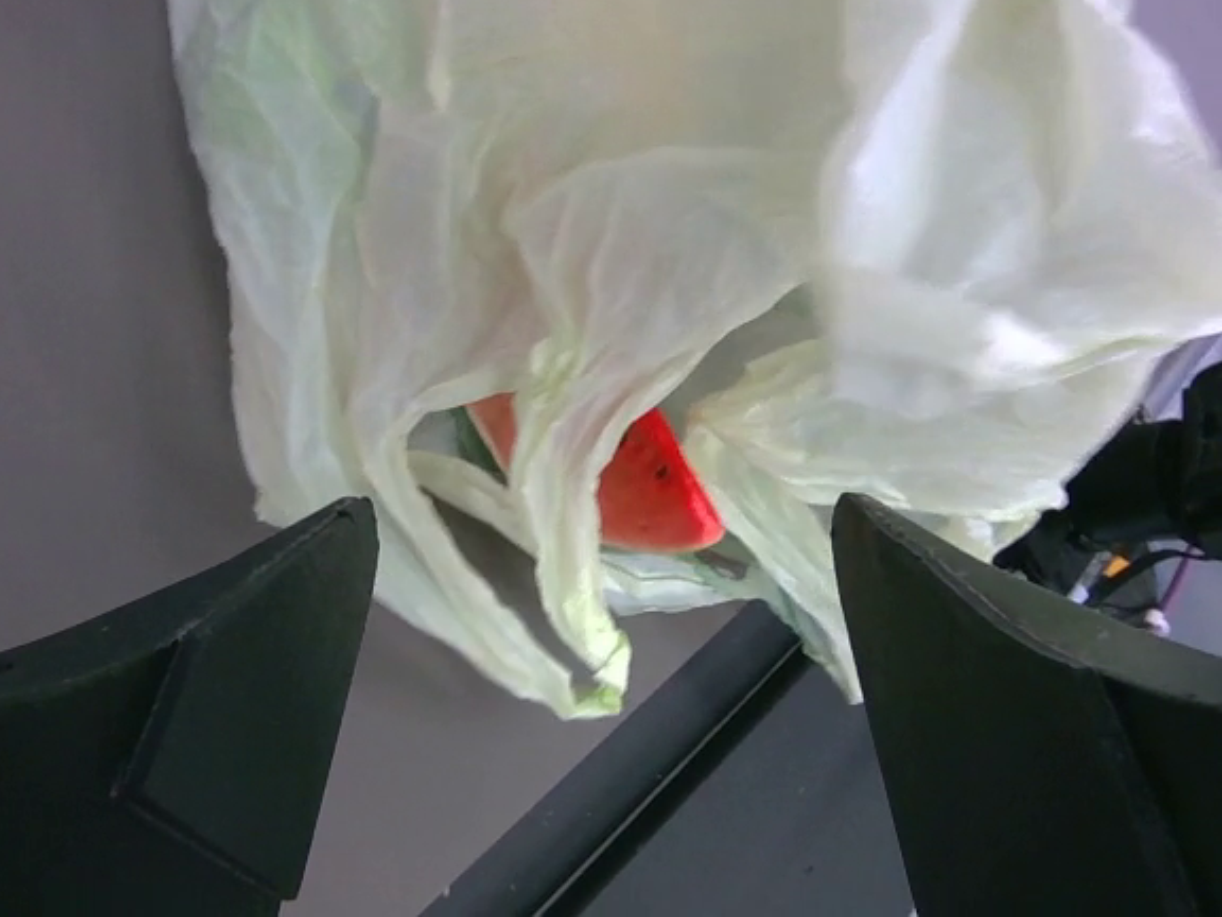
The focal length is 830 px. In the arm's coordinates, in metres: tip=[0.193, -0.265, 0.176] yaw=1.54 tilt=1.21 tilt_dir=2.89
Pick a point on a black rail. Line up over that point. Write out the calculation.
Black rail: pixel (631, 788)
Spot straight below the gripper: (434, 561)
Error right in the image ≈ 0.108 m
Error up in the image ≈ -0.077 m
Image right, in the arm's axes = (cos(yaw), sin(yaw)) = (cos(1.54), sin(1.54)) = (0.031, 1.000)
Image up, in the arm's axes = (-sin(yaw), cos(yaw)) = (-1.000, 0.031)
Move = error right × image right + error up × image up = 0.108 × (0.031, 1.000) + (-0.077) × (-1.000, 0.031) = (0.080, 0.106) m
Goal = tip + move = (0.193, -0.265) + (0.080, 0.106) = (0.273, -0.159) m
Length of the move = √(0.080² + 0.106²) = 0.133 m
Lined up before the move (within 0.02 m)? 0.133 ≥ 0.02, so no
